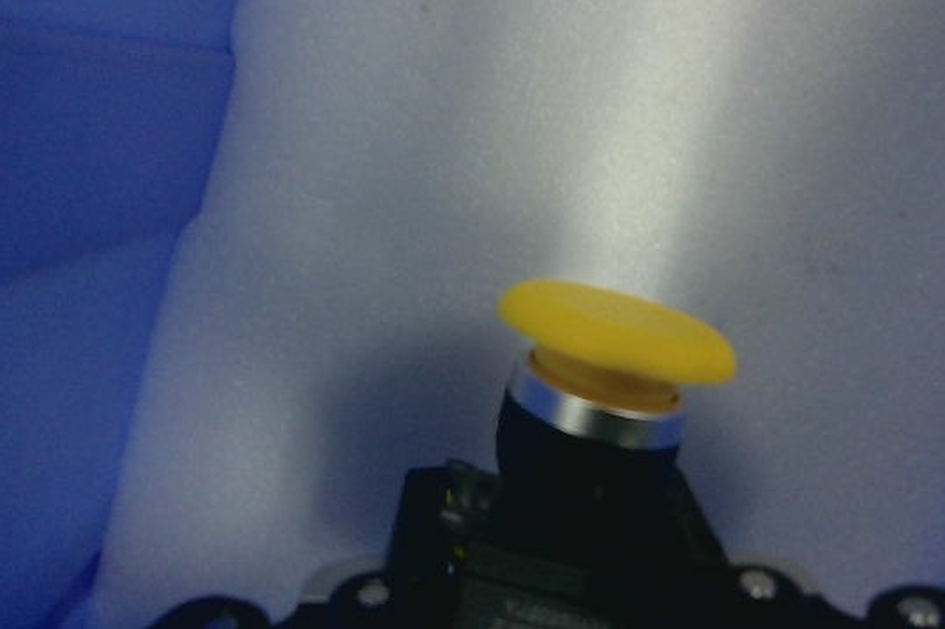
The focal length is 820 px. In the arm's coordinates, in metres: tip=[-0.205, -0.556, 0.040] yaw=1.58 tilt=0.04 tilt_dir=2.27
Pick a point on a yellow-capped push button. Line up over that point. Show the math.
Yellow-capped push button: pixel (617, 350)
Spot straight below the gripper: (542, 518)
Error right in the picture ~ 0.012 m
Error up in the picture ~ 0.036 m
Picture right, in the arm's axes = (cos(yaw), sin(yaw)) = (cos(1.58), sin(1.58)) = (-0.009, 1.000)
Picture up, in the arm's axes = (-sin(yaw), cos(yaw)) = (-1.000, -0.009)
Move = error right * picture right + error up * picture up = 0.012 * (-0.009, 1.000) + 0.036 * (-1.000, -0.009) = (-0.036, 0.012) m
Goal = tip + move = (-0.205, -0.556) + (-0.036, 0.012) = (-0.241, -0.544) m
Distance to move = sqrt((-0.036)**2 + 0.012**2) = 0.038 m
Lined up already (within 0.02 m)? 0.038 >= 0.02, so no
